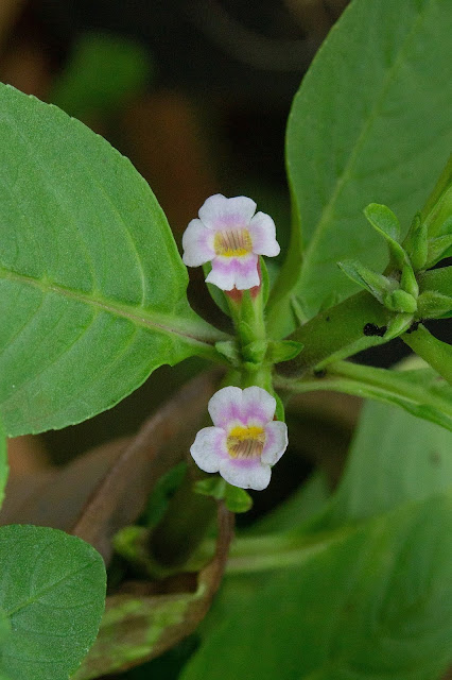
How much jaw opening does the plant stem seen at [271, 550] require? I need it in cm.
Answer:
approx. 0.5 centimetres
I need the actual distance from the pink flower tube seen at [241, 437] to the green sepal seen at [387, 230], not the on-screen one. I need it in cm.
Answer:
approx. 2.3 centimetres
